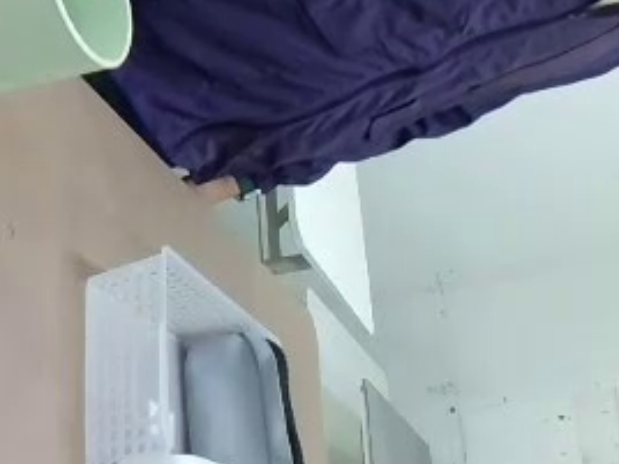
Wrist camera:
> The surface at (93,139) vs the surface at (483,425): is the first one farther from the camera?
No.
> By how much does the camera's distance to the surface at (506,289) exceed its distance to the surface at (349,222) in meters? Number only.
1.87
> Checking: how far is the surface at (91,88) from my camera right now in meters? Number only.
0.73
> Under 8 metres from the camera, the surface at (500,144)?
Yes.
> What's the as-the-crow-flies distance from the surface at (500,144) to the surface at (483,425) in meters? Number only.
1.26
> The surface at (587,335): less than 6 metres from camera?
Yes.
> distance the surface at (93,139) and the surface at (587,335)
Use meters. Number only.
3.25
